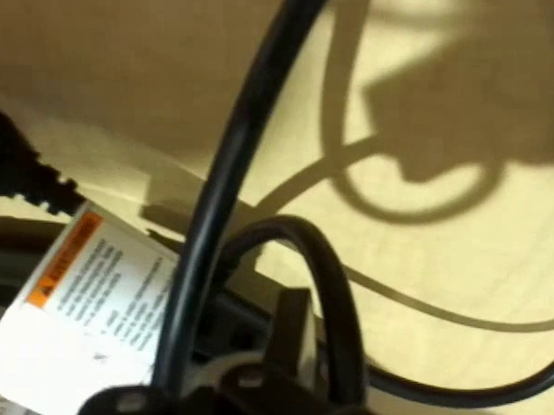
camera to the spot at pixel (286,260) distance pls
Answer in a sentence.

That's 28.0cm.

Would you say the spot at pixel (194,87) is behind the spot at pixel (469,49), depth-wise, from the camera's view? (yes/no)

yes

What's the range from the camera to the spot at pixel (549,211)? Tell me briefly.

22.9cm from the camera.

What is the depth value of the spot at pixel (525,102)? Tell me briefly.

Roughly 19.6cm from the viewpoint.

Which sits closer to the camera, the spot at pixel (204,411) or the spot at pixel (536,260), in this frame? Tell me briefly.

Looks like the spot at pixel (204,411).

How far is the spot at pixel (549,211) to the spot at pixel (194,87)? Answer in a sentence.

My estimate is 12.8cm.

